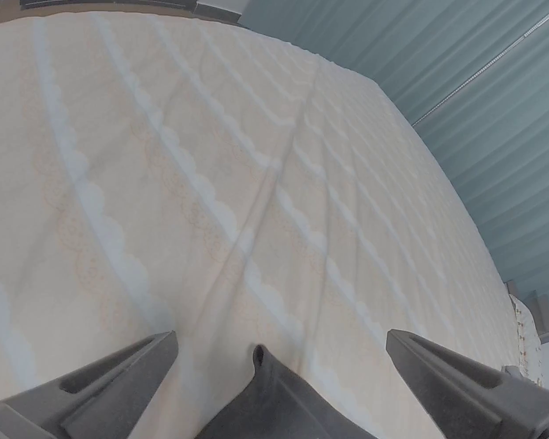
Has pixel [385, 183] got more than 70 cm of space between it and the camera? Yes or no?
no

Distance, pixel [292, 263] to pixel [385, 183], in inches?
11.5 in

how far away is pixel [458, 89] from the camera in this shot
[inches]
38.7 in

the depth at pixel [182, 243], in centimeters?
14.4 cm

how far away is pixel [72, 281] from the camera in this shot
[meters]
0.097 m

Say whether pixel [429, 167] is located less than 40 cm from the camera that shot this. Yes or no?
no

